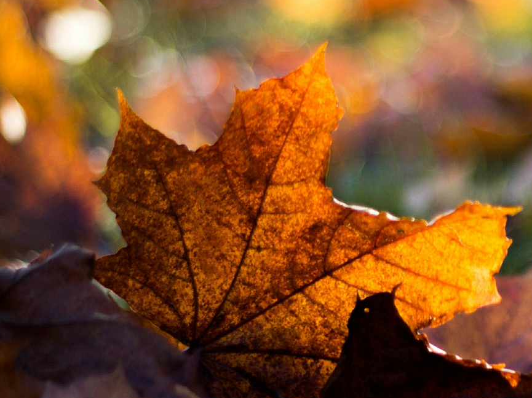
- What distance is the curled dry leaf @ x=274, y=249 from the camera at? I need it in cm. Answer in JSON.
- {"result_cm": 32.9}
